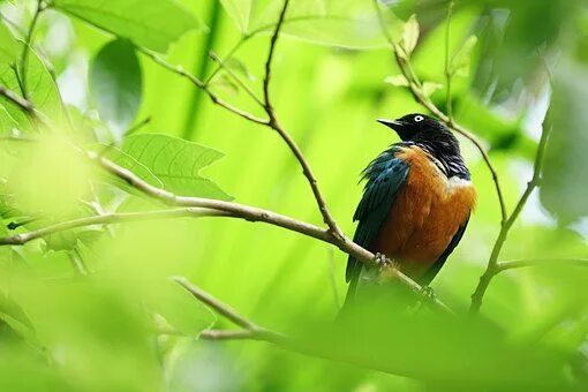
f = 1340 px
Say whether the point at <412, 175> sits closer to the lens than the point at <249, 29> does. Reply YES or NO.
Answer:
NO.
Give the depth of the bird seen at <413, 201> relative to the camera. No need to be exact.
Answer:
91 centimeters.
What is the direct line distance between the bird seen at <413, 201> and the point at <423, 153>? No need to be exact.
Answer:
4 centimeters.
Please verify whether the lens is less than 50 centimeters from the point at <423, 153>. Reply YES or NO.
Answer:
NO.
